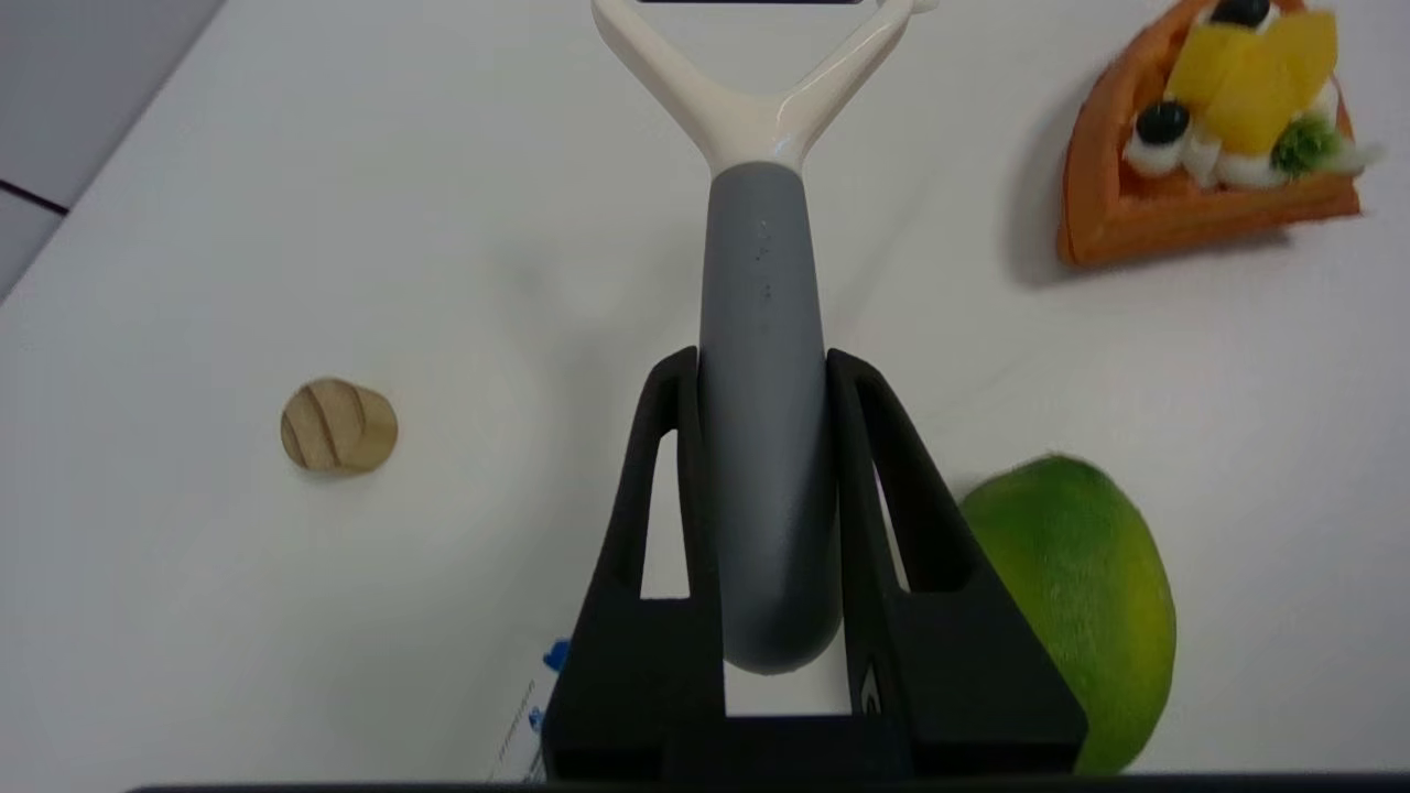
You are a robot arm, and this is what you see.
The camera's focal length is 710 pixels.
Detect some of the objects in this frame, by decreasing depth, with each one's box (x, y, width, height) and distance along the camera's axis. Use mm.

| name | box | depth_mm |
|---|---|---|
| small wooden cylinder | [281, 378, 117, 96] | 241 |
| blue and white object | [488, 640, 82, 143] | 219 |
| waffle with fruit | [1058, 0, 321, 268] | 192 |
| green mango | [962, 456, 213, 318] | 166 |

